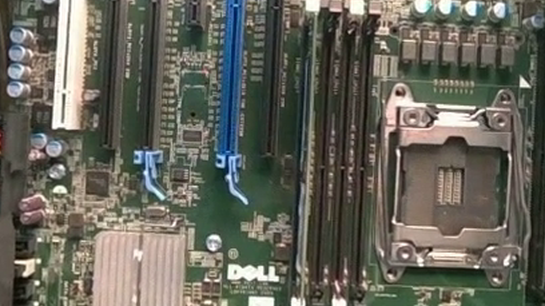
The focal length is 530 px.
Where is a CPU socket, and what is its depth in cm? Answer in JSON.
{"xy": [449, 175], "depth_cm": 27.5}
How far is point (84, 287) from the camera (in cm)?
27.1
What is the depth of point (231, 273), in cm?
27.3
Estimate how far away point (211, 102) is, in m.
0.275
